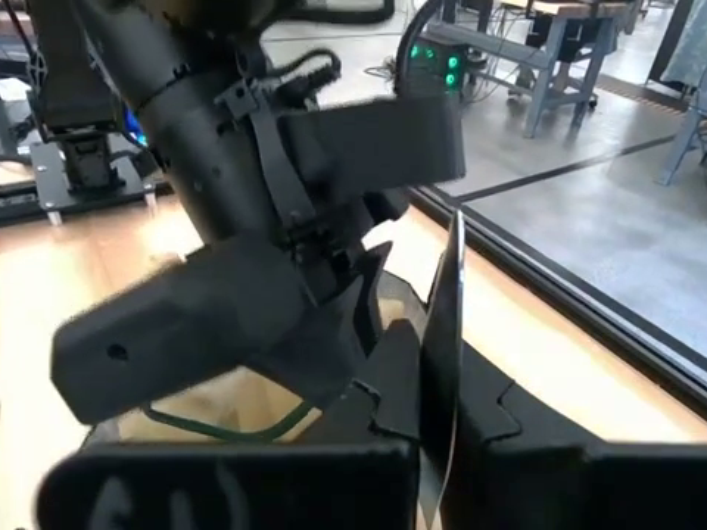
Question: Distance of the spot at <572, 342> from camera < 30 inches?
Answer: Yes

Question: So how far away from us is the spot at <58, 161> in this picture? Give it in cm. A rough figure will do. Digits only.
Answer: 64

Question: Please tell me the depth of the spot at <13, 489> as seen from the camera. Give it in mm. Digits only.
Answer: 317

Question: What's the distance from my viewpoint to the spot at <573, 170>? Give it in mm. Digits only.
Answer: 2852

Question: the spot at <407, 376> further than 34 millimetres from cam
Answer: Yes

